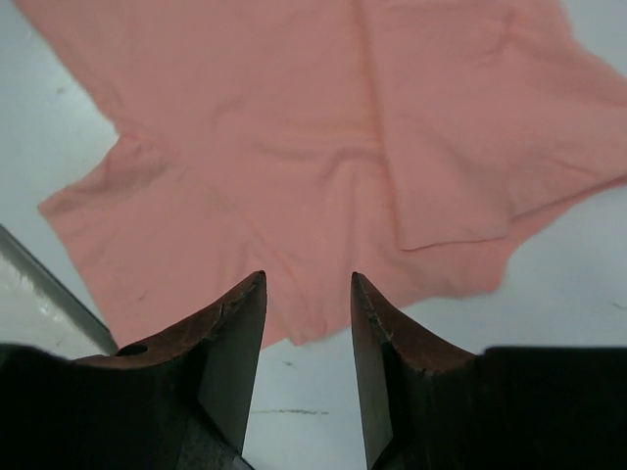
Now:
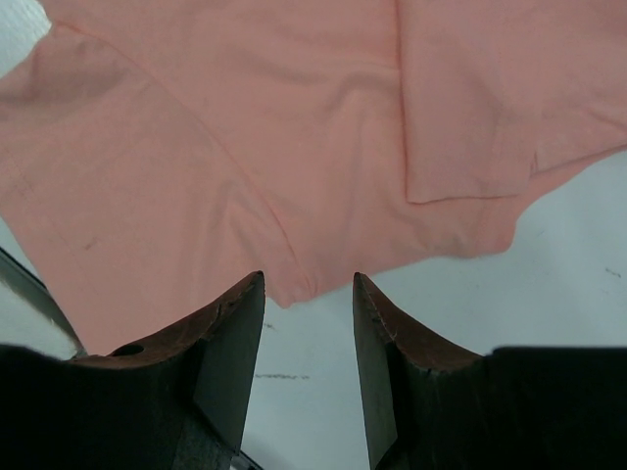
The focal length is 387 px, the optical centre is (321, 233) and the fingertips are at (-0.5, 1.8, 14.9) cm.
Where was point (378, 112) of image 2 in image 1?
[366, 176]
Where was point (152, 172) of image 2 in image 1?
[189, 237]
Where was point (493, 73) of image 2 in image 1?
[460, 137]
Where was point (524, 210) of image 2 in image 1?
[513, 251]
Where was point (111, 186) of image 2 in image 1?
[158, 249]
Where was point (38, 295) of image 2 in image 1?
[104, 339]
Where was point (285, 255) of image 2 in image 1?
[296, 299]
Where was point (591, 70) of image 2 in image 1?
[550, 126]
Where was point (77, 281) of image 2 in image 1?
[132, 326]
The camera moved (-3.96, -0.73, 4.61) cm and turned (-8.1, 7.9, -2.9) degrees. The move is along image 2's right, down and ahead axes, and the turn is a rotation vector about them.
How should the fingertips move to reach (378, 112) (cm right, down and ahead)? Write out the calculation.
Match in image 1: (366, 176)
Lens distortion: small
With the camera's turn undone = (366, 176) rotated by (8.1, -7.9, 2.9) degrees = (317, 120)
Disparity in x = 317 - 378 = -61 px
Pixels from centre = 317 - 321 = -4 px
Depth = (focal length · move right - pixels from centre · move ahead) / disparity = (387 · (-3.96) - (-4) · 4.61) / (-61) = (-1532.52 - (-18.44)) / (-61) = -1514.08 / (-61) = 24.8 cm
Right of the camera = (x - centre x) · depth / focal length = (378 - 321) · 24.8 / 387 = 3.7 cm
Down from the camera = (y - centre y) · depth / focal length = (112 - 233) · 24.8 / 387 = -7.8 cm
Offset = (right, down, depth) - fingertips = (3.7, -7.8, 24.8) - (-0.5, 1.8, 14.9) = (4.2, -9.6, 9.9) cm
Is that point where the fingertips would close? no
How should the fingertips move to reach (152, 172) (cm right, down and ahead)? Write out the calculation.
Match in image 1: (189, 237)
Lens distortion: small
With the camera's turn undone = (189, 237) rotated by (8.1, -7.9, 2.9) degrees = (126, 172)
Disparity in x = 126 - 152 = -26 px
Pixels from centre = 126 - 321 = -195 px
Depth = (focal length · move right - pixels from centre · move ahead) / disparity = (387 · (-3.96) - (-195) · 4.61) / (-26) = (-1532.52 - (-898.95)) / (-26) = -633.57 / (-26) = 24.4 cm
Right of the camera = (x - centre x) · depth / focal length = (152 - 321) · 24.4 / 387 = -10.7 cm
Down from the camera = (y - centre y) · depth / focal length = (172 - 233) · 24.4 / 387 = -3.8 cm
Offset = (right, down, depth) - fingertips = (-10.7, -3.8, 24.4) - (-0.5, 1.8, 14.9) = (-10.2, -5.6, 9.5) cm
Is that point where the fingertips would close? no
